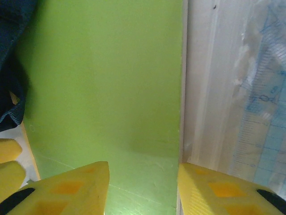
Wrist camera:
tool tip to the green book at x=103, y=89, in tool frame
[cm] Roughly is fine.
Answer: Left: 2cm / up: 4cm / forward: 2cm.
